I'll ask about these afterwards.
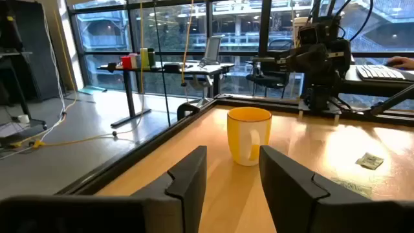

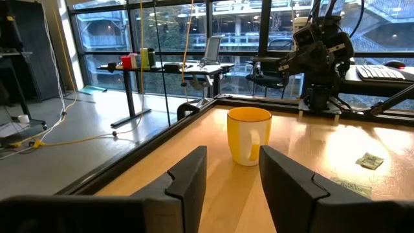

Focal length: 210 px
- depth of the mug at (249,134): 38.0 centimetres
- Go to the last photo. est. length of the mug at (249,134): 12.4 centimetres
